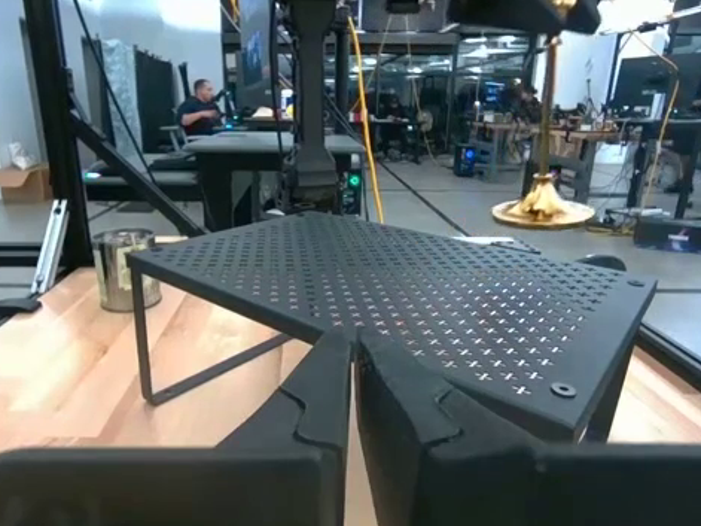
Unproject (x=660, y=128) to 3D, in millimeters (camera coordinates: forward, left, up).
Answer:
(3728, -2249, 979)

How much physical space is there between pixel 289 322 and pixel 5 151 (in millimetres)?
5276

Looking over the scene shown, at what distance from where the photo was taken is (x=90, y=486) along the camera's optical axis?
0.109 feet

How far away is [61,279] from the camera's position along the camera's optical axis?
27.16 inches

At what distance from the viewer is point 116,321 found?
1.822 feet

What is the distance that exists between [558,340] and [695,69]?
4.499 m

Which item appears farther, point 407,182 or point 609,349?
point 407,182

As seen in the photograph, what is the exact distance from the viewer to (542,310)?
0.946 feet

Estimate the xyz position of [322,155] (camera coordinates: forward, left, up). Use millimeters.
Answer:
(711, 43, 157)

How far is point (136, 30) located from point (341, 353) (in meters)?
5.787

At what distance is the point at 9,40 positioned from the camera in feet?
13.952

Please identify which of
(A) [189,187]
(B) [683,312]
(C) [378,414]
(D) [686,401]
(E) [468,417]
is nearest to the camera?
(E) [468,417]

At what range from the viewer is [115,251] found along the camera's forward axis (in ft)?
1.834

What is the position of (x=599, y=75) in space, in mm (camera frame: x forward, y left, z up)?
(4548, -2222, 1689)

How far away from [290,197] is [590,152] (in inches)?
179.41

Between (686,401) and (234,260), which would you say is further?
(686,401)

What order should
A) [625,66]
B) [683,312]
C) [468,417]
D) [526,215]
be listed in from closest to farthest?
1. [468,417]
2. [526,215]
3. [683,312]
4. [625,66]

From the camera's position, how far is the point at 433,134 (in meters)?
5.492

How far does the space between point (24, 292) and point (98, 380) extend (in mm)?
343

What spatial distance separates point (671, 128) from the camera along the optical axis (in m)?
3.796

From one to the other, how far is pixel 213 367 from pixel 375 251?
0.675 feet

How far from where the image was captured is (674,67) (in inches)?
145.79
